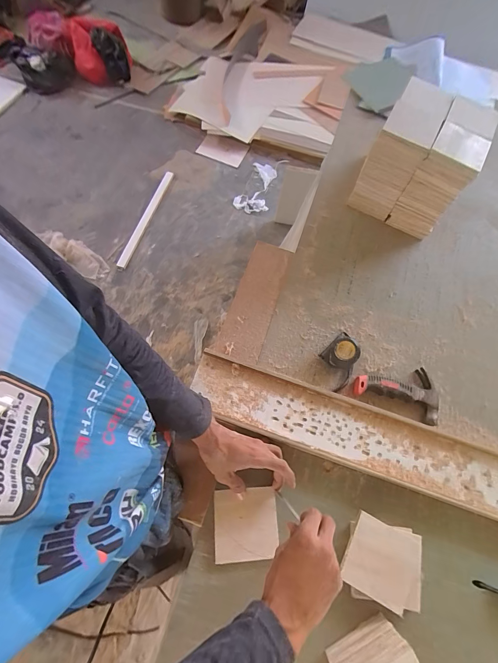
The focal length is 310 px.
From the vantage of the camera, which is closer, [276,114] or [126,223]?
[126,223]

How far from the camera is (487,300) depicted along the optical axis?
0.676 metres

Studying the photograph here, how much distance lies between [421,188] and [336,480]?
1.948 ft

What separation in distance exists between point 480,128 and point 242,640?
86.0cm

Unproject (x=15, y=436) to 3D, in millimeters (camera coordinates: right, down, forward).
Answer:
(-191, 86, 254)

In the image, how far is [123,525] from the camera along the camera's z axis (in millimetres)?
353

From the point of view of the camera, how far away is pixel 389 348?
0.634 m

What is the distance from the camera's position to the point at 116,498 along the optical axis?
0.372 metres

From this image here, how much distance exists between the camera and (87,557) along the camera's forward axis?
30.4 cm

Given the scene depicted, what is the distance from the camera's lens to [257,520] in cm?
49.8

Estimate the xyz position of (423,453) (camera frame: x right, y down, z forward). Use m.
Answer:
(0.306, 0.215, 0.544)

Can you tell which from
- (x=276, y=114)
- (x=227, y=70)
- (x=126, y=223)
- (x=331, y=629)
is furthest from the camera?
(x=227, y=70)

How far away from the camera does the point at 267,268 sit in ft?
2.252

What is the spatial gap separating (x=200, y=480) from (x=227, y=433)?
101 millimetres

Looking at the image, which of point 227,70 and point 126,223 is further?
point 227,70

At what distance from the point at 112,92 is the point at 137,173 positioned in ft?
2.163

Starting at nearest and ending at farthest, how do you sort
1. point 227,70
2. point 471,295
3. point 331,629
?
point 331,629, point 471,295, point 227,70

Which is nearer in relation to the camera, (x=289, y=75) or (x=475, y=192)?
(x=475, y=192)

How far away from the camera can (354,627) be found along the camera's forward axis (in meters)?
0.461

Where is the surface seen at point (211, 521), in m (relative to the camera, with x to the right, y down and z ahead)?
(-0.061, 0.305, 0.497)

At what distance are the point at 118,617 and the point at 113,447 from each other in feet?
3.497

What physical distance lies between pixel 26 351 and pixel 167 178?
5.530 ft

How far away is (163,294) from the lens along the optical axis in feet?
4.908
